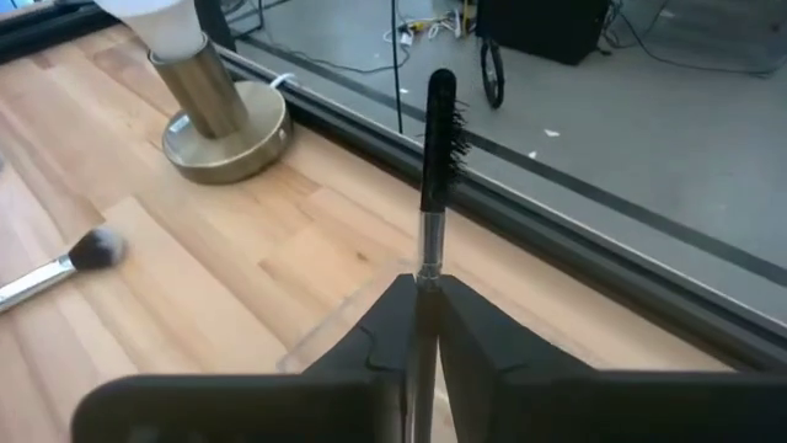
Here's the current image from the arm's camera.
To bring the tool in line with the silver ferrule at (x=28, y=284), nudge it left.
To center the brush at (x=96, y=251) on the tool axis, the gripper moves 19.0 cm to the left and 4.5 cm down.
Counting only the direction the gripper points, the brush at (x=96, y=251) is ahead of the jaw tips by 12.4 cm.
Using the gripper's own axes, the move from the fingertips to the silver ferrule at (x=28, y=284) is 22.1 cm to the left, 5.9 cm down and 10.7 cm forward.
